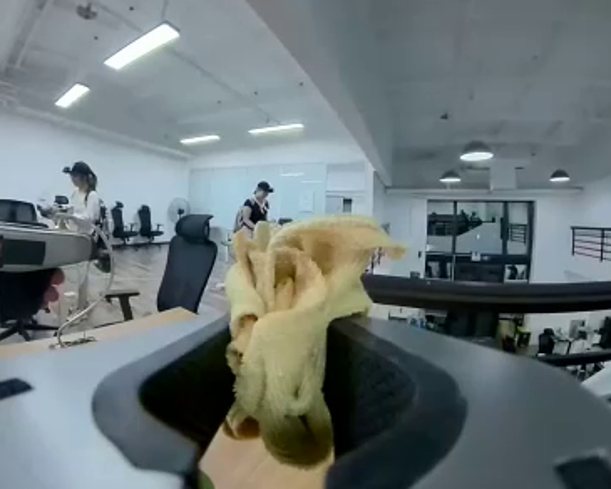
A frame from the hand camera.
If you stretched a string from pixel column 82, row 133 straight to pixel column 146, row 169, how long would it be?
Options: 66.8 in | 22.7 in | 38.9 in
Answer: 66.8 in
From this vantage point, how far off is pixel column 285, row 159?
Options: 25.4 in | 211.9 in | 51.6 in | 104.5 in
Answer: 211.9 in
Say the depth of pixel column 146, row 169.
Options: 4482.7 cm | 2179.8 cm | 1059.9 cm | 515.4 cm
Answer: 515.4 cm
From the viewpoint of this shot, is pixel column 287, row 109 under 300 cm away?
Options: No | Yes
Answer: No
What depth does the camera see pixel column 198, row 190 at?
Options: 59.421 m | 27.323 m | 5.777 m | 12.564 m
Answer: 5.777 m
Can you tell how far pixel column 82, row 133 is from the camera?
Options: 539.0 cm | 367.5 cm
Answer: 367.5 cm
